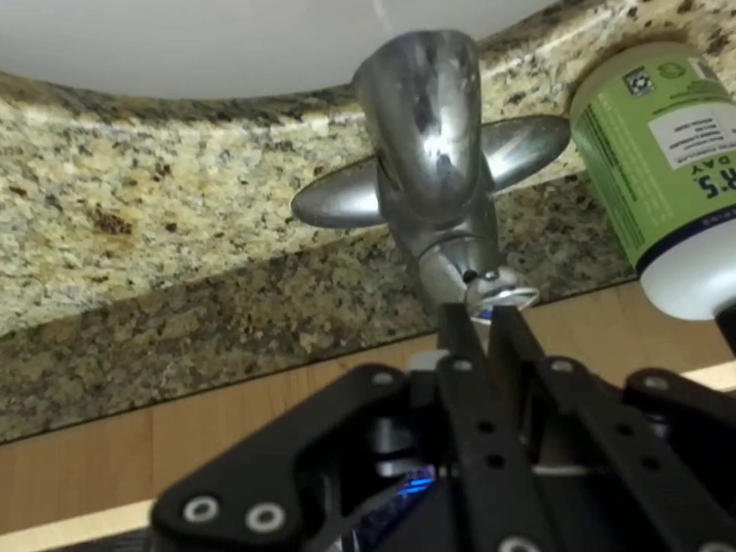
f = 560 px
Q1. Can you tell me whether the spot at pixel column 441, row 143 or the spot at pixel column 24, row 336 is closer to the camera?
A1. the spot at pixel column 441, row 143

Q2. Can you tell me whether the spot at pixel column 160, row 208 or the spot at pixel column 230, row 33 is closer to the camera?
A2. the spot at pixel column 230, row 33

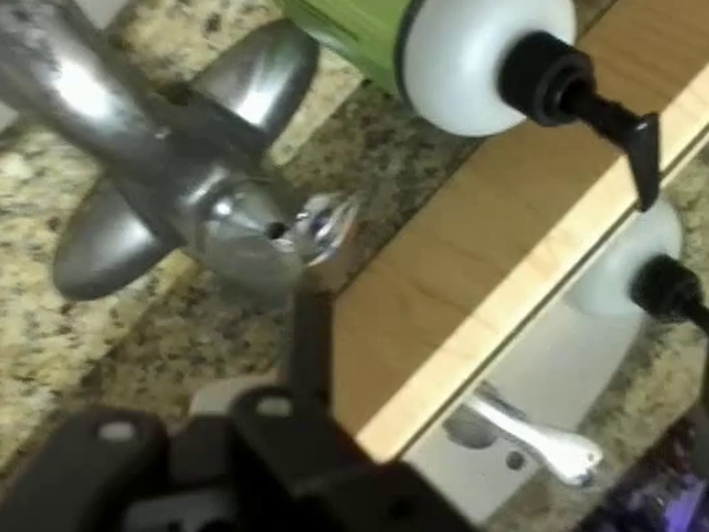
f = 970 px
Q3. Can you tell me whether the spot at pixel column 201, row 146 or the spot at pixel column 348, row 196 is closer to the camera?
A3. the spot at pixel column 201, row 146

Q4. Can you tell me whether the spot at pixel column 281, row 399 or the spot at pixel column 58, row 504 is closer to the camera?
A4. the spot at pixel column 58, row 504

